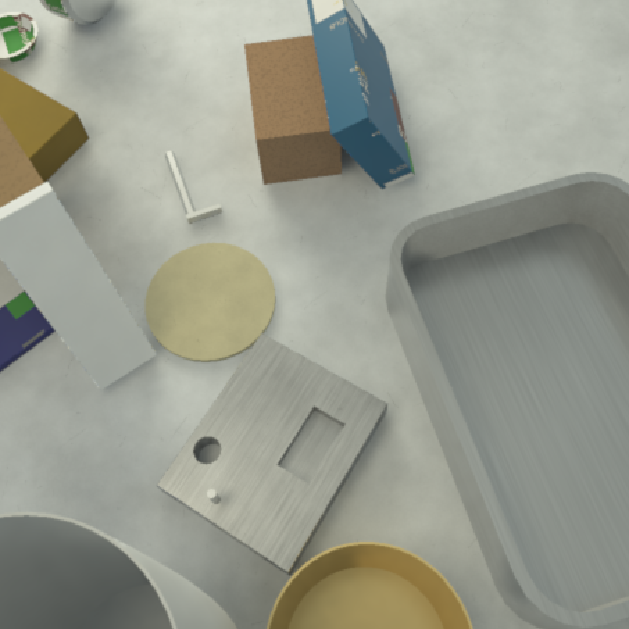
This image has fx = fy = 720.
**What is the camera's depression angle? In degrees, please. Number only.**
65

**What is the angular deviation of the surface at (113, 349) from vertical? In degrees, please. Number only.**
21

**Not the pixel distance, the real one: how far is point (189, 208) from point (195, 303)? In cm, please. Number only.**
7.9

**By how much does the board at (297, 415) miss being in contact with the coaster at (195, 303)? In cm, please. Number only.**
0.5

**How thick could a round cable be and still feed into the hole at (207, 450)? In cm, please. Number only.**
1.8

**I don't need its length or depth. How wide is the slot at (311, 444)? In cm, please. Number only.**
2.3

